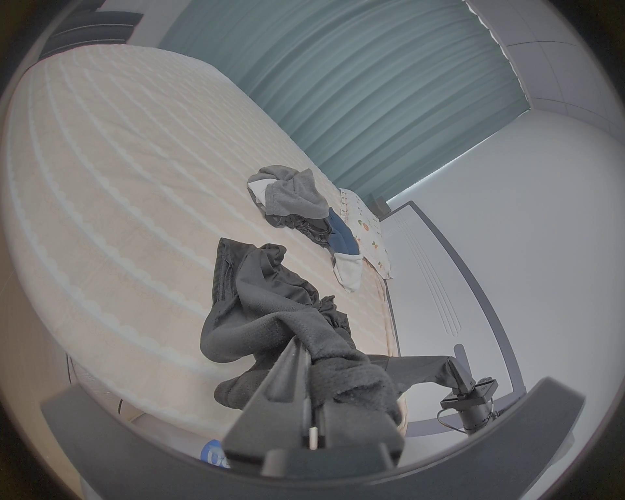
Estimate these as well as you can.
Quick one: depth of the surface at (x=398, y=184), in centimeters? It's 154.9 cm away.
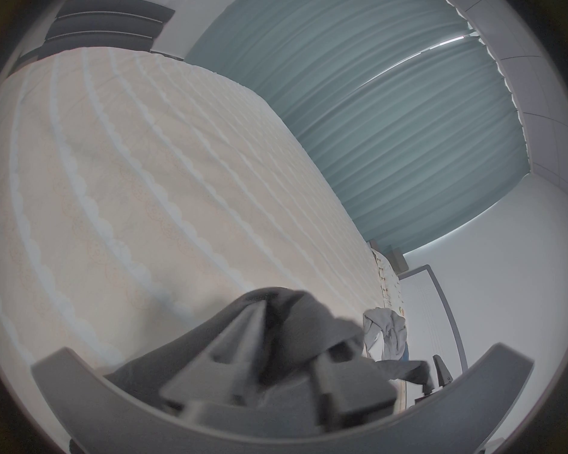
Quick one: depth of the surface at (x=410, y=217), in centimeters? It's 130.3 cm away.
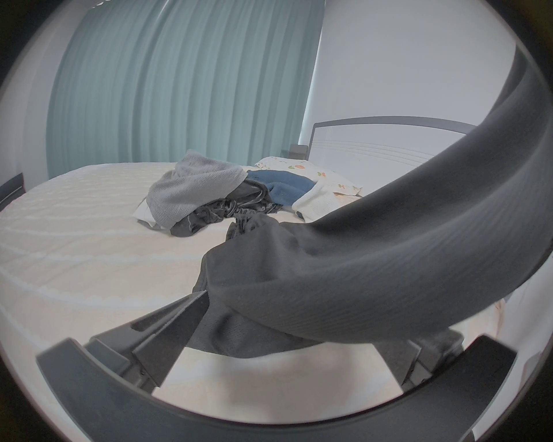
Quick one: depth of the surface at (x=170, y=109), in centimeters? It's 97.3 cm away.
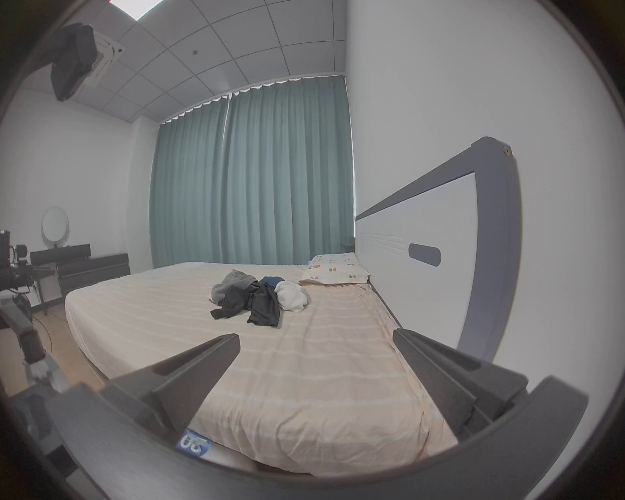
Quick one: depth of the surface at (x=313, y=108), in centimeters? It's 175.2 cm away.
